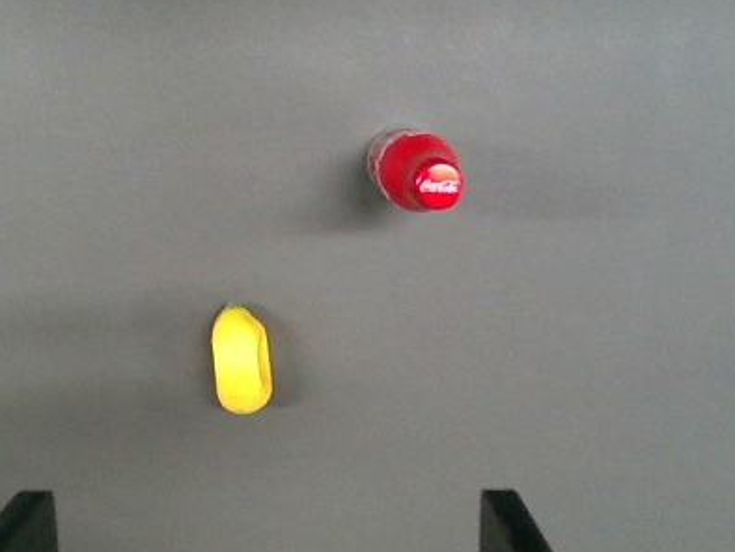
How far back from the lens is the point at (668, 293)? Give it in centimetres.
The depth is 63.1 centimetres.
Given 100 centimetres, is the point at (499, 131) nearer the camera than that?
yep
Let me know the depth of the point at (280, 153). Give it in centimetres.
That's 56.2 centimetres.
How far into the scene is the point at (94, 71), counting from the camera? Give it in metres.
Estimated at 0.531 metres.
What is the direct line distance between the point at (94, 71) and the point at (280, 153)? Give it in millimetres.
I get 151 millimetres.
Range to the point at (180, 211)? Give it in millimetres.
Roughly 564 millimetres from the viewpoint.
